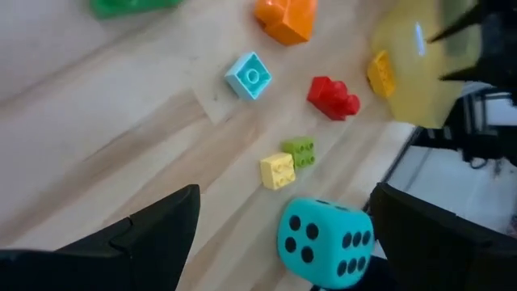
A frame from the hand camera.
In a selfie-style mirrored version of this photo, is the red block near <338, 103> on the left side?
yes

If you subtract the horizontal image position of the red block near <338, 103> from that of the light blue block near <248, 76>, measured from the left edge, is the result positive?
no

